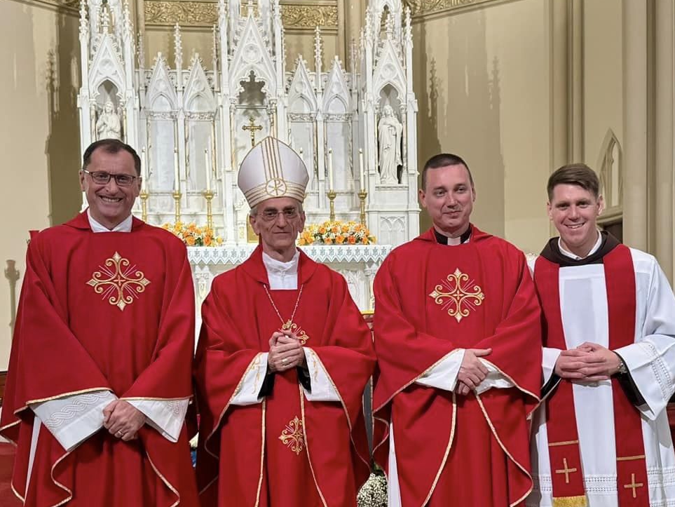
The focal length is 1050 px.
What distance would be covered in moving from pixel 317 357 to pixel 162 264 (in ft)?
1.96

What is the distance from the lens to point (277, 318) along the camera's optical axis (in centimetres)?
359

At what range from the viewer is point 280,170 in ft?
11.5

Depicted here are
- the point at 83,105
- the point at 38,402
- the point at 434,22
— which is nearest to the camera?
the point at 38,402

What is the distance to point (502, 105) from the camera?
14454mm

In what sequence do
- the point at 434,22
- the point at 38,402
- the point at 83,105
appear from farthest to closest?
the point at 434,22 → the point at 83,105 → the point at 38,402

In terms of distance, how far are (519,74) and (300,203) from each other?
37.0 feet

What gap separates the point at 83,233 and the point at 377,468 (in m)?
3.18

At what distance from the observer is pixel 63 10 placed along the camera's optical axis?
47.3 ft

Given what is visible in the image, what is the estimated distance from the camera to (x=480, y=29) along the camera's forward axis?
14.7 m

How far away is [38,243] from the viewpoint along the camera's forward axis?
343 cm

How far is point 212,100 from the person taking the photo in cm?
1331

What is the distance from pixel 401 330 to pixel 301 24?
12.6 m

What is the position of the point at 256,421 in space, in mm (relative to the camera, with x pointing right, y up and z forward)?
(-267, -560, 3467)

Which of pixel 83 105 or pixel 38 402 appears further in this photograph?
pixel 83 105

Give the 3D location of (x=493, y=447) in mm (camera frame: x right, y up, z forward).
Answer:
(528, -658, 3506)

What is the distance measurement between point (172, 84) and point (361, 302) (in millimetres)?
3656

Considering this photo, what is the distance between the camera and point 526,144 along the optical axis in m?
14.2

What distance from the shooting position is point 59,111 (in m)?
14.2

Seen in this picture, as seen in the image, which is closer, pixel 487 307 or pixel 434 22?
pixel 487 307

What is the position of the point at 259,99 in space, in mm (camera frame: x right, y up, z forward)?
(-967, 1908, 13339)

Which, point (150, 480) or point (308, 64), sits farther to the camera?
point (308, 64)

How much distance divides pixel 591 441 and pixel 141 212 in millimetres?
9913
